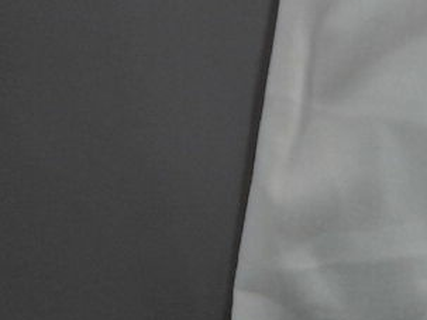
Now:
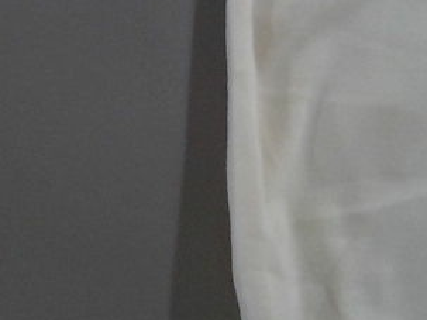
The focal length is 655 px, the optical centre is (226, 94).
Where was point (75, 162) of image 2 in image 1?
[133, 194]
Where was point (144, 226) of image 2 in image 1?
[209, 266]
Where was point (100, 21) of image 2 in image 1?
[162, 37]
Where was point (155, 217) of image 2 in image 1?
[222, 257]
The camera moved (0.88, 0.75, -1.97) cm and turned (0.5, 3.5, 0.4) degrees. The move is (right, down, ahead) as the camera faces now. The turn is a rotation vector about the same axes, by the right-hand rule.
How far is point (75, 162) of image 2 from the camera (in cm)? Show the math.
Match in image 1: (133, 194)
Lens distortion: small
With the camera's turn undone = (133, 194) rotated by (-0.5, -3.5, -0.4) degrees = (92, 202)
Disparity in y = 202 - 162 = 40 px
Pixels from centre = 202 - 94 = 108 px
Depth = (focal length * move down - pixels from centre * move ahead) / disparity = (655 * 0.75 - 108 * (-1.97)) / 40 = (491.25 - (-212.76)) / 40 = 704.01 / 40 = 17.6 cm
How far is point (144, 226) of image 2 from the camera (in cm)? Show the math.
Match in image 1: (209, 266)
Lens distortion: small
With the camera's turn undone = (209, 266) rotated by (-0.5, -3.5, -0.4) degrees = (170, 273)
Disparity in y = 273 - 226 = 47 px
Pixels from centre = 273 - 94 = 179 px
Depth = (focal length * move down - pixels from centre * move ahead) / disparity = (655 * 0.75 - 179 * (-1.97)) / 47 = (491.25 - (-352.63)) / 47 = 843.88 / 47 = 18.0 cm
